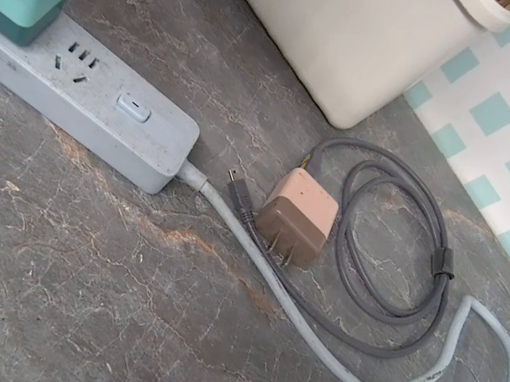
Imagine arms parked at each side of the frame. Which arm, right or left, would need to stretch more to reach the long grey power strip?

right

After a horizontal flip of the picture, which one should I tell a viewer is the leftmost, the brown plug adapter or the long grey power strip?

the brown plug adapter

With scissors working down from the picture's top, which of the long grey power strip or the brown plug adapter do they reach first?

the long grey power strip

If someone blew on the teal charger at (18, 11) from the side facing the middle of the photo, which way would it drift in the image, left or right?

left

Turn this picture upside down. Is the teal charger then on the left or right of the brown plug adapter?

right

